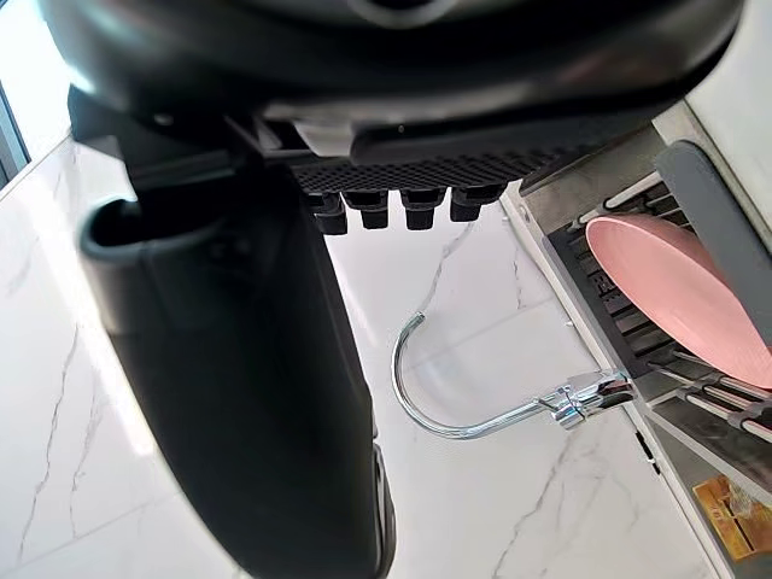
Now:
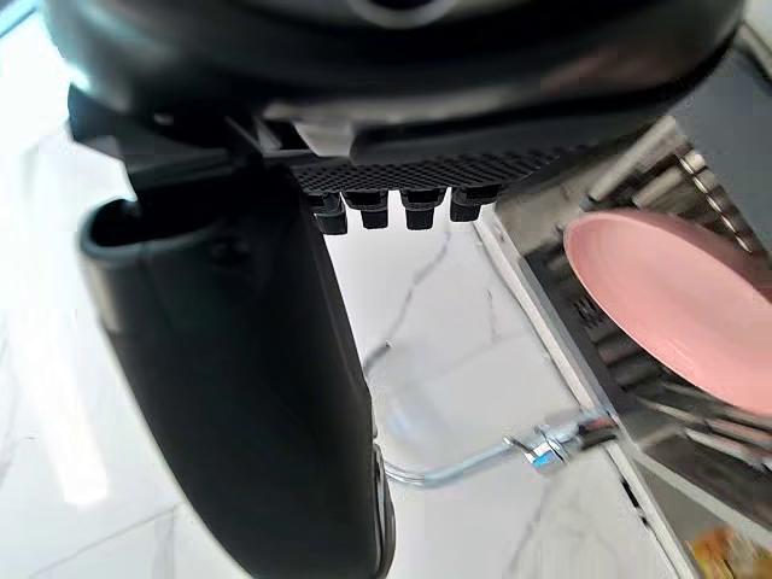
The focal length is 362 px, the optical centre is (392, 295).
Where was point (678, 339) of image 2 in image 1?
[684, 316]
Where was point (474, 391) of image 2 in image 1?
[502, 355]
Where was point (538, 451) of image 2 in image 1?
[561, 408]
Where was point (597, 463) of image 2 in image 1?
[615, 419]
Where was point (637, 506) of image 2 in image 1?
[649, 454]
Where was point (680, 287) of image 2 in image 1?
[686, 274]
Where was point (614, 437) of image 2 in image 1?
[630, 397]
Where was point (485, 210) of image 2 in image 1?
[512, 193]
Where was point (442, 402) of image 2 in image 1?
[472, 365]
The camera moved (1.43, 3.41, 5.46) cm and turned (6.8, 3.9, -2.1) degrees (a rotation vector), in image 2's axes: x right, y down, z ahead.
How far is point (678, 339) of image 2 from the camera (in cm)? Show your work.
Match in image 1: (684, 316)
Lens distortion: small
Without the rotation = (684, 316) rotated by (-6.8, -3.9, 2.1) degrees = (648, 367)
Disparity in x = 648 - 678 = -30 px
Pixels from centre = 648 - 392 = 256 px
Depth = (focal length * move right - pixels from centre * move ahead) / disparity = (362 * 1.43 - 256 * 5.46) / (-30) = (517.66 - 1397.76) / (-30) = -880.1 / (-30) = 29.3 cm
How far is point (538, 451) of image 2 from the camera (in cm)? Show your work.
Match in image 1: (561, 408)
Lens distortion: small
Without the rotation = (561, 408) rotated by (-6.8, -3.9, 2.1) degrees = (534, 459)
Disparity in y = 459 - 451 = 8 px, too small to triangulate
Estimated depth ~ 39.9 cm
